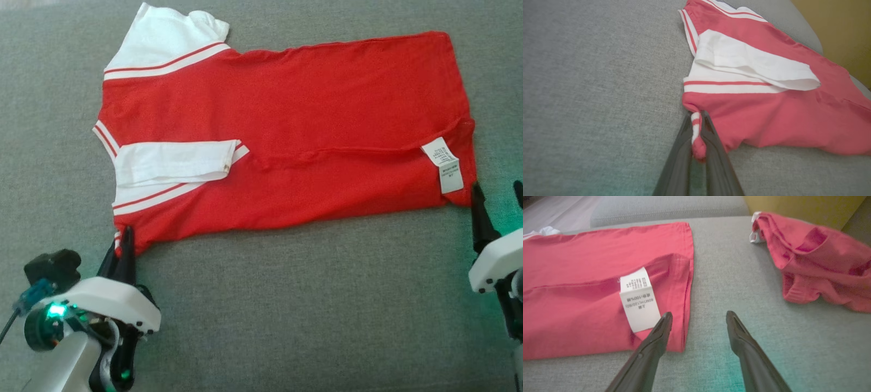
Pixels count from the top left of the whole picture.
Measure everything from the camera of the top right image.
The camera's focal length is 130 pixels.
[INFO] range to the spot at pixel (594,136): 77 millimetres
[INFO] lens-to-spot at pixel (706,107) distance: 103 millimetres
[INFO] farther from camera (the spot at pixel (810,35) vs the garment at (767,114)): The spot at pixel (810,35)
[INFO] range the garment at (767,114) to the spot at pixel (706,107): 54 millimetres
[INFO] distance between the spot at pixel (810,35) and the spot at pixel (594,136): 758 millimetres
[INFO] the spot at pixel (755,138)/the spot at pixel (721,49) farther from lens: The spot at pixel (721,49)
